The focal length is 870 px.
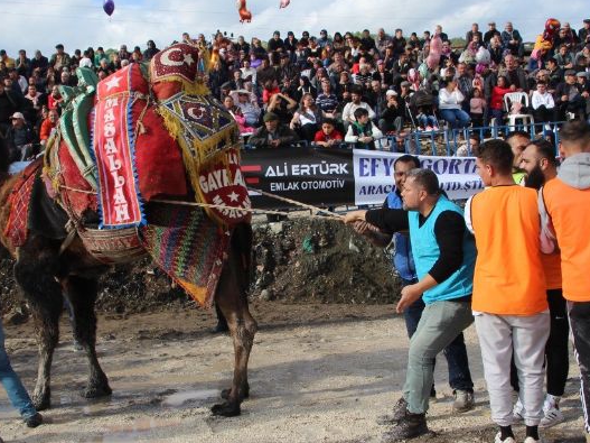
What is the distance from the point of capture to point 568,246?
4.75 m

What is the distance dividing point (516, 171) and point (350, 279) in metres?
4.67

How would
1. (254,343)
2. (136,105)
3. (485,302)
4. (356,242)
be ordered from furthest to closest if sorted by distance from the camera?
(356,242), (254,343), (136,105), (485,302)

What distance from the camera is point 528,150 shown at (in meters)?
5.75

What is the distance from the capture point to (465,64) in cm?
1706

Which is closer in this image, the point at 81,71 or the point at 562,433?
the point at 562,433

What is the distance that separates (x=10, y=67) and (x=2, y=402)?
595 inches

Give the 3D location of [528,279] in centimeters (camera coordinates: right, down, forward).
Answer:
(130, 32, 488)

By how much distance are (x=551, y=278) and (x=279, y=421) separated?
2.10m

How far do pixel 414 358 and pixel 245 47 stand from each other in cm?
1801

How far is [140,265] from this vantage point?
10.7 m

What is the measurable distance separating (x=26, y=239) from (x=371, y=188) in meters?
5.78

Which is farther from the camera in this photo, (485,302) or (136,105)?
(136,105)

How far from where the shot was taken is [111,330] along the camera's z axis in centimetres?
962

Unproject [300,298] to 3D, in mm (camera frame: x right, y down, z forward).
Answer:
(67, 946, 10728)

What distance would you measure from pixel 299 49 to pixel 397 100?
6.49 metres

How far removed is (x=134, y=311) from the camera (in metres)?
10.6

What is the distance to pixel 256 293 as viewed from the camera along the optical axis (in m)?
10.9

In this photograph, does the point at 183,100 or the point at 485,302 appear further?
the point at 183,100

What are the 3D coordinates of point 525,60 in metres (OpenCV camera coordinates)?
(5.18, -3.62, 19.65)

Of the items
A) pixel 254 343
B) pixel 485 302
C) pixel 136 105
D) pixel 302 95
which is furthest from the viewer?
pixel 302 95

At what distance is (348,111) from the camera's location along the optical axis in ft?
46.2

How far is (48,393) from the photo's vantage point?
6.63 metres
